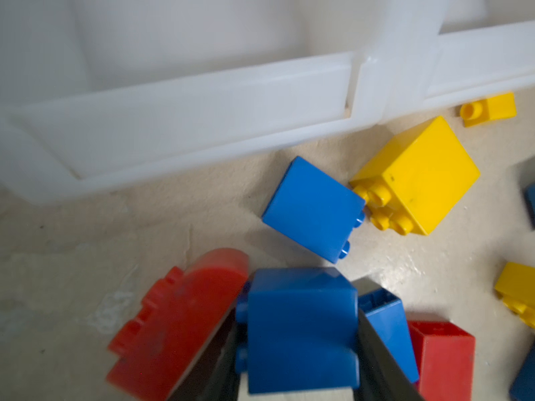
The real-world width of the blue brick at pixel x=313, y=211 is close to 3.8 cm.
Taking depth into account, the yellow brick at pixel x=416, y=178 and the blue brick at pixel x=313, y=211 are 4.5 cm apart.
